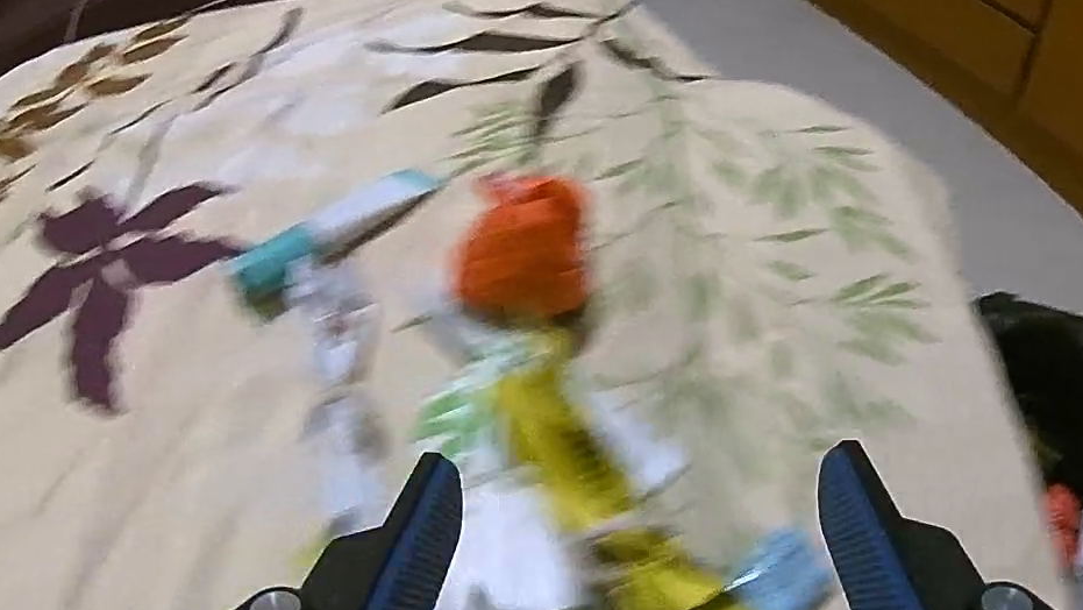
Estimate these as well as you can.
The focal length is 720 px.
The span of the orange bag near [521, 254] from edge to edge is 3 centimeters.
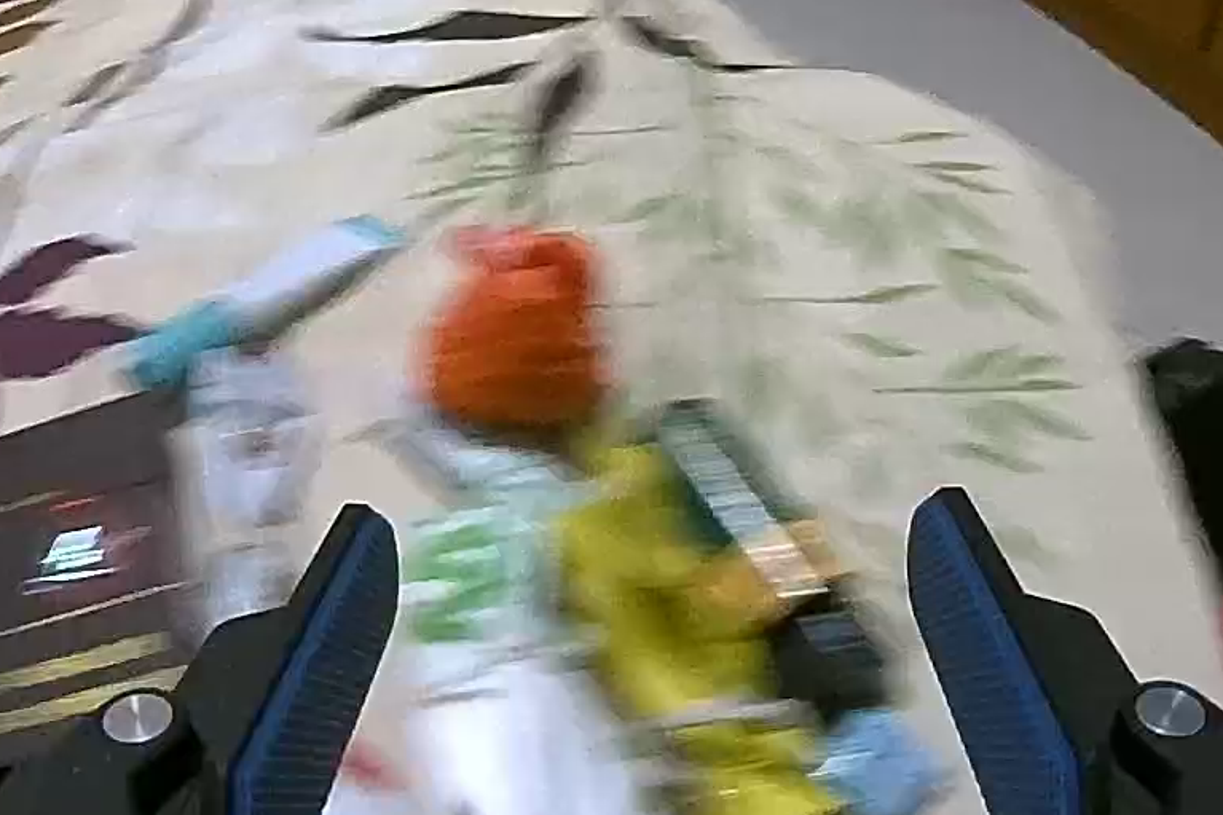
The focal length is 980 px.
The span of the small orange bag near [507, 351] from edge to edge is 4 centimeters.
